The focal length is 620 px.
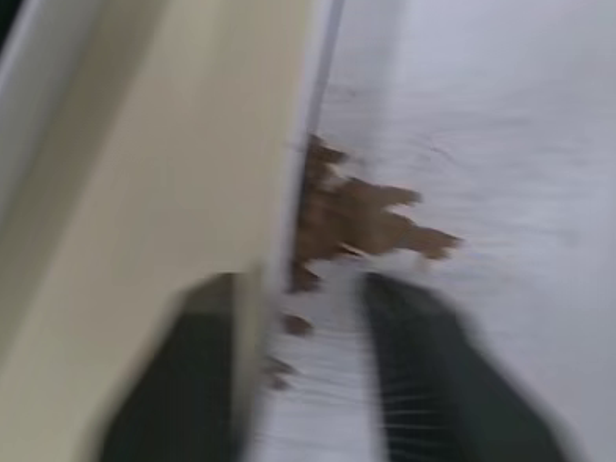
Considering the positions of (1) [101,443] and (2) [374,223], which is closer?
(1) [101,443]

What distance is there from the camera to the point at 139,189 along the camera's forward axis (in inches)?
4.60

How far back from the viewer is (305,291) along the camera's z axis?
10.7cm

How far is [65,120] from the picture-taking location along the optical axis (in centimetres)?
11.6

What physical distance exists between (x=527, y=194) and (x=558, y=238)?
0.010 meters

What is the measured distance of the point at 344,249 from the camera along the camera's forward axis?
11.5cm

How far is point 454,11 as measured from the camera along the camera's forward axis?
0.405 ft

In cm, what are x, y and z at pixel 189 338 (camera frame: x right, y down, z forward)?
(-1.5, 1.3, 7.6)

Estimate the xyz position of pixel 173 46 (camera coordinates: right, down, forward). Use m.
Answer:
(-0.026, -0.036, 0.120)

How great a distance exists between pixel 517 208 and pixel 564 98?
0.023 meters

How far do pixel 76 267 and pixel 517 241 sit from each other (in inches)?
3.27

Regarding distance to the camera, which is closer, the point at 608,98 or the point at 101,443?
the point at 101,443

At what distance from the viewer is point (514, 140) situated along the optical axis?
0.400ft

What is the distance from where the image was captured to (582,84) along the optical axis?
124 millimetres

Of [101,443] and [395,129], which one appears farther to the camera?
[395,129]

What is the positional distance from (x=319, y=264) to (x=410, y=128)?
0.033m

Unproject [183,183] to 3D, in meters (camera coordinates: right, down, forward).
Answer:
(-0.024, -0.009, 0.117)

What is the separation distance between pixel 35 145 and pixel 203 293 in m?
0.053

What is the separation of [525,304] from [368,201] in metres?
0.035

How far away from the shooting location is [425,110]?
0.121 meters

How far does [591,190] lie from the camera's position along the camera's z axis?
121 millimetres
